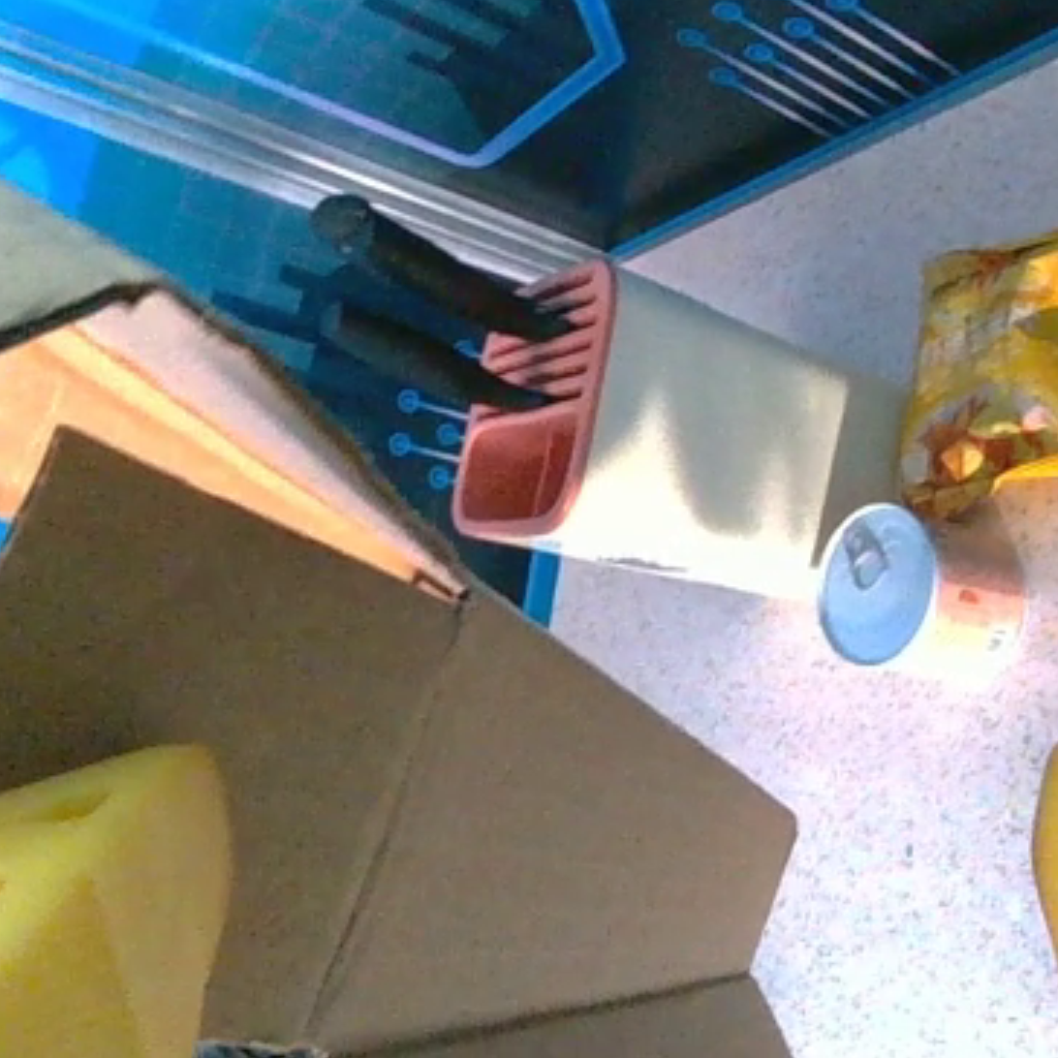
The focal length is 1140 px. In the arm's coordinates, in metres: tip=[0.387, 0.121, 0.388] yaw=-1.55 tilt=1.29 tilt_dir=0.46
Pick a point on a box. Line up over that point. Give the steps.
Box: pixel (498, 861)
Where the gripper would land: right of the image
Offset right in the image ≈ -0.055 m
Offset up in the image ≈ 0.006 m
Image right, in the arm's axes = (cos(yaw), sin(yaw)) = (cos(-1.55), sin(-1.55)) = (0.021, -1.000)
Image up, in the arm's axes = (-sin(yaw), cos(yaw)) = (1.000, 0.021)
Move = offset right × image right + offset up × image up = -0.055 × (0.021, -1.000) + 0.006 × (1.000, 0.021) = (0.005, 0.055) m
New position = tip + move = (0.387, 0.121) + (0.005, 0.055) = (0.392, 0.176) m
Length of the move = √(0.005² + 0.055²) = 0.055 m
Already lined up (within 0.02 m)? 0.055 ≥ 0.02, so no
